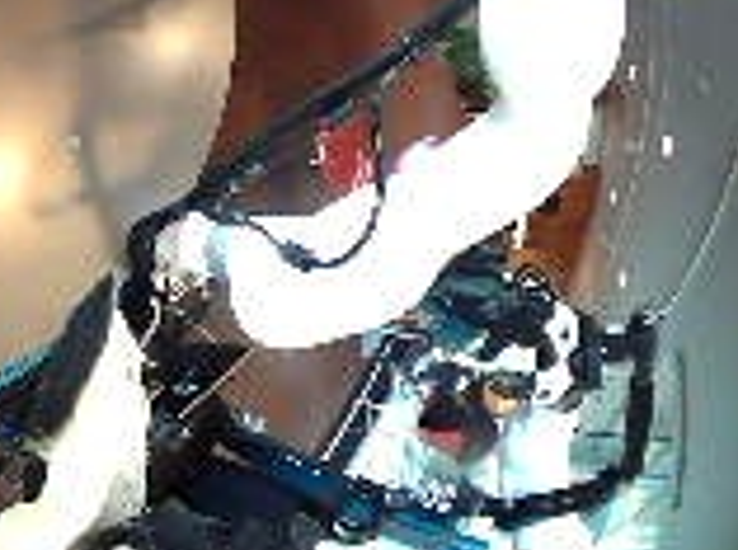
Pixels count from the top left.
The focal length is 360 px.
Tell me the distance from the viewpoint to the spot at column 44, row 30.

19.2 cm

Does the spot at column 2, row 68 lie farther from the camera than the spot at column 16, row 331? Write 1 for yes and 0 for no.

0

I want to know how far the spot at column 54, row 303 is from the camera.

28.8 cm

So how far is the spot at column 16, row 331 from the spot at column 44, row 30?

32.9 cm

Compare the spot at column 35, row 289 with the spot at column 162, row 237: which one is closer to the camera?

the spot at column 35, row 289

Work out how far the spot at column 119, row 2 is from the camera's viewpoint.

25.6 cm

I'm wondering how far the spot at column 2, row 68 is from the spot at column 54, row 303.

26.0 cm

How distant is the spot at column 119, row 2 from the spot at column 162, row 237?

32.1 cm

